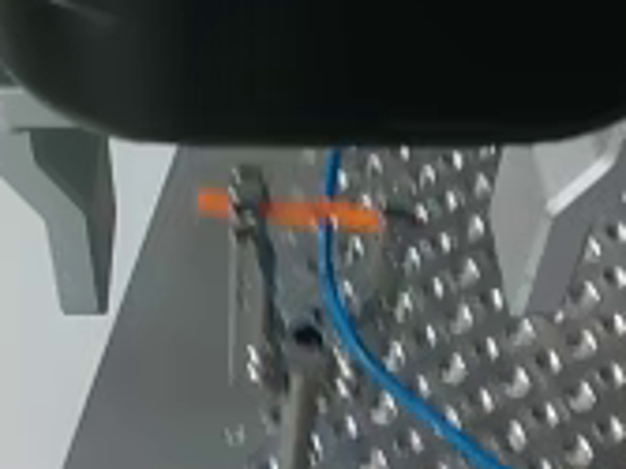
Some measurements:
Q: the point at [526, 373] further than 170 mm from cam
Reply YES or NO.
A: YES
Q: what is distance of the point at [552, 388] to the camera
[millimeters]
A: 372 mm
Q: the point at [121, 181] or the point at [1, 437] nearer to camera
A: the point at [1, 437]
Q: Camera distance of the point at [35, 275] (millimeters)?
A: 394 mm
